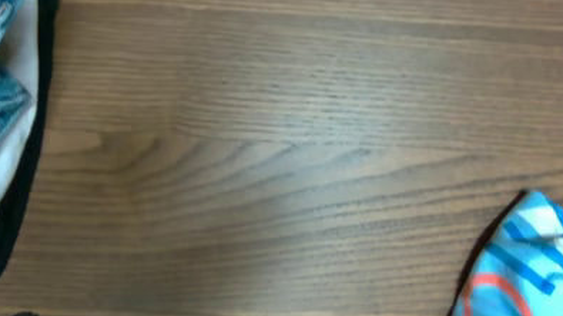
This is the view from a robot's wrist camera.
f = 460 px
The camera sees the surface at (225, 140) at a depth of 12.7 in.
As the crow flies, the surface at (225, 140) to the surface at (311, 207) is 3.0 in.
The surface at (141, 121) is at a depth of 12.5 in.
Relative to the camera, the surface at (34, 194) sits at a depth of 12.2 in.
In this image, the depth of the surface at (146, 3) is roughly 12.5 in.
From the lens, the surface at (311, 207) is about 12.9 in away.
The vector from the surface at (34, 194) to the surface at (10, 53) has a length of 4.3 in.
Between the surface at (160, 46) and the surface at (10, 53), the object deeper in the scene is the surface at (160, 46).
